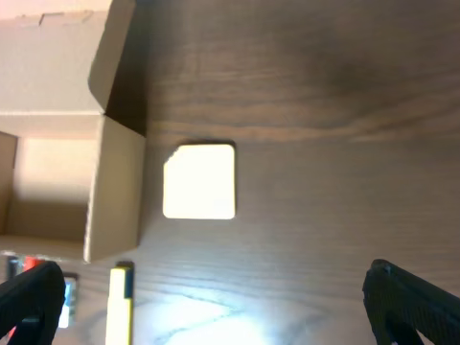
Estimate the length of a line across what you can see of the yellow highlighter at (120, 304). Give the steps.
Physical size: about 2.9 cm
Edges: (107, 304), (131, 304)
Apparent size = 131 - 107 = 24 px
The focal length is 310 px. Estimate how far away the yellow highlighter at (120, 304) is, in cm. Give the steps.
Depth = focal length * physical size / apparent size = 310 * 2.9 / 24 = 37.5 cm
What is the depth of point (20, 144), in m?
0.413
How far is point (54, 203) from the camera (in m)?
0.392
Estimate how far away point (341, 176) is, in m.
0.328
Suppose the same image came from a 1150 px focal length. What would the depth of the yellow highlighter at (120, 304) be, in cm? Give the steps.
Depth = focal length * physical size / apparent size = 1150 * 2.9 / 24 = 139.0 cm
